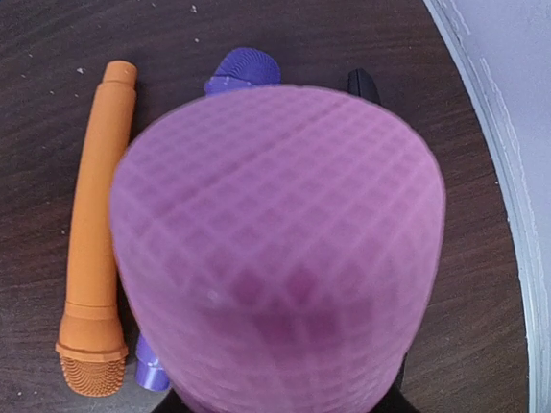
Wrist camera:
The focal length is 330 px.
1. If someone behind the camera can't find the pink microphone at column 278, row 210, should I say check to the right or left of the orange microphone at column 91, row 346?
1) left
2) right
2
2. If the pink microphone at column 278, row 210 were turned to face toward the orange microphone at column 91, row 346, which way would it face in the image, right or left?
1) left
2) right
1
